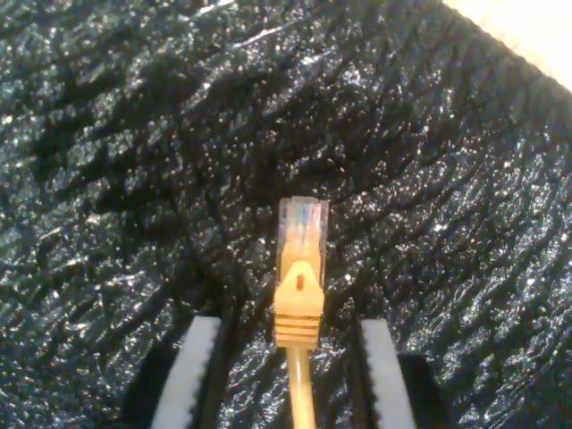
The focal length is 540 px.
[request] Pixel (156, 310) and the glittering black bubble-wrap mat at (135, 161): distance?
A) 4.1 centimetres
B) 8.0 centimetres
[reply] A)
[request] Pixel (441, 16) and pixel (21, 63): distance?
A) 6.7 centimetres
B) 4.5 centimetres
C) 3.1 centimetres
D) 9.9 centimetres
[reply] D)
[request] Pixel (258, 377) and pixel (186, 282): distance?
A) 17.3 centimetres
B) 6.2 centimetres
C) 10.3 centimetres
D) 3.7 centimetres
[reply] D)
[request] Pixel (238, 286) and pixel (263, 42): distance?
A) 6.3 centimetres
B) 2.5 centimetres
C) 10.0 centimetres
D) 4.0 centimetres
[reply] A)
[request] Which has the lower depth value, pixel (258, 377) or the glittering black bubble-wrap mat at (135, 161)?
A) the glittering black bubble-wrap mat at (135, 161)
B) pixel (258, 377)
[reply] A)
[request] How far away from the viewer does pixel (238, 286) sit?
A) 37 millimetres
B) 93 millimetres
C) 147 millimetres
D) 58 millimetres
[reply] C)
